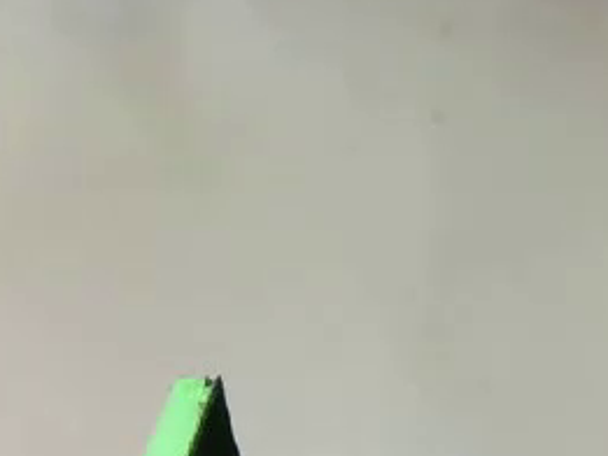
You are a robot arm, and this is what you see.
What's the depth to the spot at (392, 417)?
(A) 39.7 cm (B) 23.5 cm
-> (A) 39.7 cm
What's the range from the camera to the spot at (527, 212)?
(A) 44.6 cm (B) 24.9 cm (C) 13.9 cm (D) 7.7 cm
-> (A) 44.6 cm
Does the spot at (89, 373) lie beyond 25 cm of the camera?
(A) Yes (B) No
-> (A) Yes
